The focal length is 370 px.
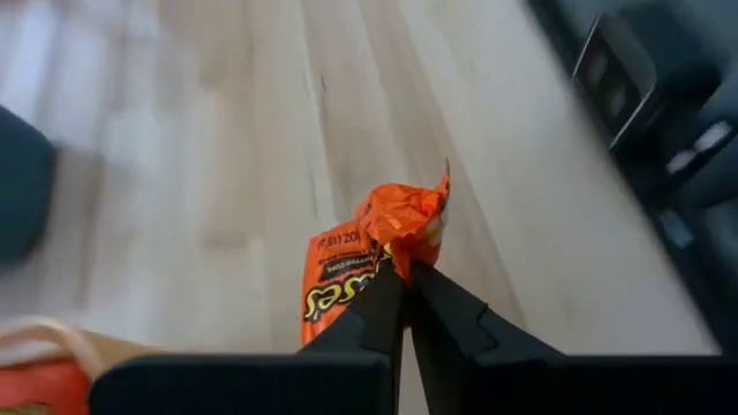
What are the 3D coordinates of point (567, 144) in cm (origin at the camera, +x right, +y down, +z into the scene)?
(9.9, -3.3, 18.7)

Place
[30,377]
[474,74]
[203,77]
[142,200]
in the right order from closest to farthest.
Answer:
[30,377] < [474,74] < [142,200] < [203,77]

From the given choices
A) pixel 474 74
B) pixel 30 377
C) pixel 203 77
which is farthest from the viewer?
pixel 203 77

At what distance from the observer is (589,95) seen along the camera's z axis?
17.1 cm

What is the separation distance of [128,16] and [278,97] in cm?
21.7

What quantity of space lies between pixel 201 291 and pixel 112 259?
7.9 cm

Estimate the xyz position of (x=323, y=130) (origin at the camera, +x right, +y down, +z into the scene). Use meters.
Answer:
(-0.031, -0.050, 0.234)

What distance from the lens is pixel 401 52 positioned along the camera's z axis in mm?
239

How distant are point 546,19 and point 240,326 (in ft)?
0.810

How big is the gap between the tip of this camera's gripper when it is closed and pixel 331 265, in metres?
0.030

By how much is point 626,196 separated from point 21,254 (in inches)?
14.88

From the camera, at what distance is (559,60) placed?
205mm

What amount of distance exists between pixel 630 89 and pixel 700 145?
0.106 feet

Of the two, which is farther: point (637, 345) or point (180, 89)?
point (180, 89)

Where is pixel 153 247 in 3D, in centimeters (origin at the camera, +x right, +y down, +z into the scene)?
(-14.1, 2.4, 23.9)

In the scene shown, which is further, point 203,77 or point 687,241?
point 203,77

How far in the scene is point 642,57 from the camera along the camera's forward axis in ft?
0.443

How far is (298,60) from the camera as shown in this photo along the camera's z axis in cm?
26.3

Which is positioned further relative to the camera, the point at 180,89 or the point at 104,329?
the point at 180,89

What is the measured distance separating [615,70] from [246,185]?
0.662 ft

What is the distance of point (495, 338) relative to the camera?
0.206 ft

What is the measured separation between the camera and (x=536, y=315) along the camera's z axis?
0.164m

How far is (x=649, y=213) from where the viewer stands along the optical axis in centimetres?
16.5

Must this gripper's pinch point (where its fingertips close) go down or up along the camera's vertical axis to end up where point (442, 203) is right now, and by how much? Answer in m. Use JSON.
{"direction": "up", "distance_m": 0.021}

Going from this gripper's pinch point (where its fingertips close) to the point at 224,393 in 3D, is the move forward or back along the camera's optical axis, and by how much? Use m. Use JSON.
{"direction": "back", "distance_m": 0.074}

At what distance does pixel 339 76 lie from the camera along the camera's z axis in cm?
24.7

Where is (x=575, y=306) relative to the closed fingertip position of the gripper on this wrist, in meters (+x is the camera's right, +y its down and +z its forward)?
(0.078, 0.022, 0.051)
